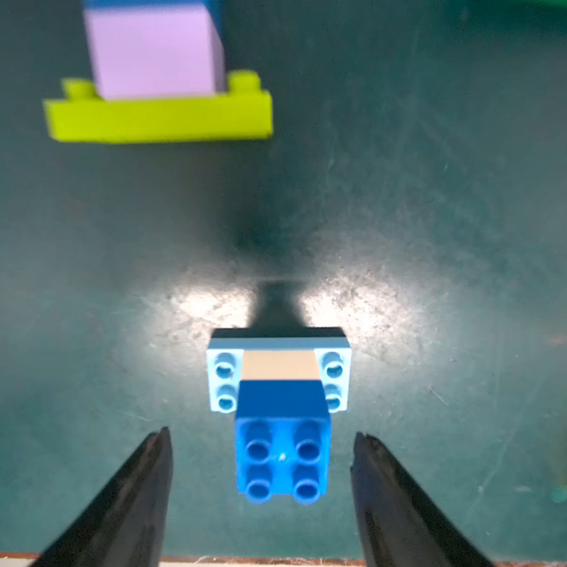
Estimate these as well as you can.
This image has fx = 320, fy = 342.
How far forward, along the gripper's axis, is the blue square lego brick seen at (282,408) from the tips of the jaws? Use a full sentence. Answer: Depth-wise, along the approach, the blue square lego brick seen at (282,408) lies in front of the fingers by 1.1 cm.
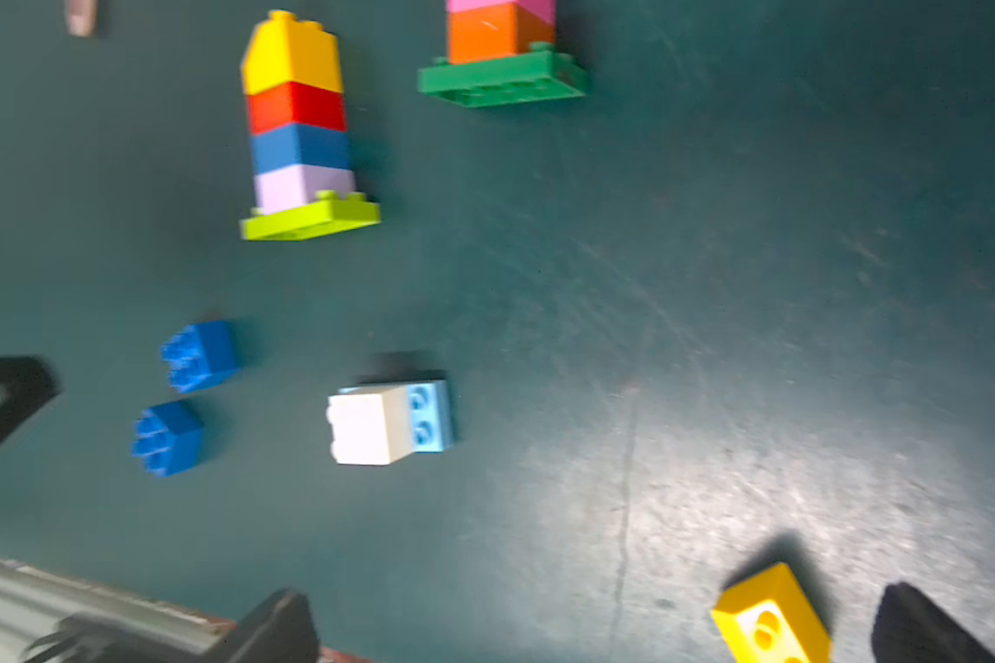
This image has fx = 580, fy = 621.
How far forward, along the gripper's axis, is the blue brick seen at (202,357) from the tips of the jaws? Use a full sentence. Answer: Depth-wise, along the approach, the blue brick seen at (202,357) lies in front of the fingers by 23.5 cm.
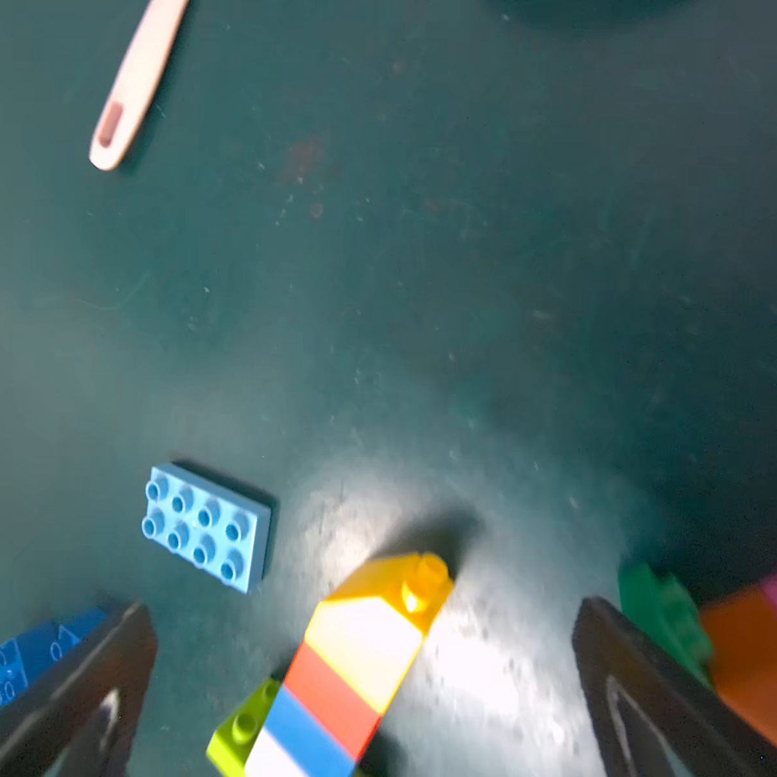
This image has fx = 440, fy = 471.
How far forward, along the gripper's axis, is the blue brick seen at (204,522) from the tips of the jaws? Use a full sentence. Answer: Depth-wise, along the approach, the blue brick seen at (204,522) lies in front of the fingers by 8.0 cm.
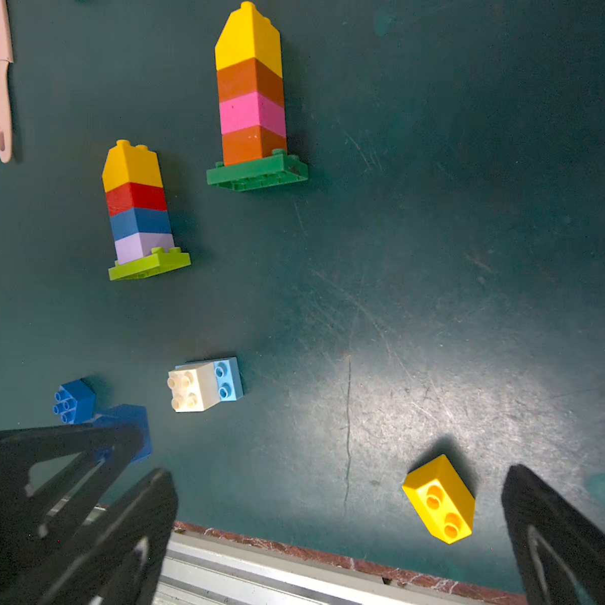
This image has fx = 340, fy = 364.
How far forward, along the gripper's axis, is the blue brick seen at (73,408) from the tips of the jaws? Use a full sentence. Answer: Depth-wise, along the approach, the blue brick seen at (73,408) lies in front of the fingers by 21.1 cm.
